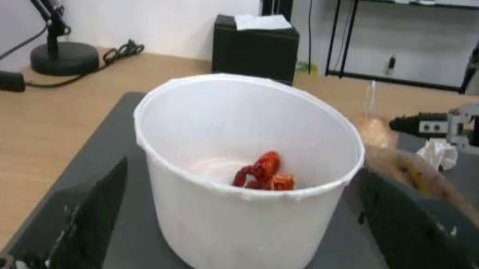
The white tissue at pixel (244, 21) and the white bowl at pixel (203, 127): distance? (Unit: cm)
It's about 37.3 cm.
For my lab report, what is the width of the white bowl? (Unit: cm)
roughly 19.9 cm
Work out which of the white bowl and the white tissue at pixel (244, 21) is closer to the camera.
Should be the white bowl.
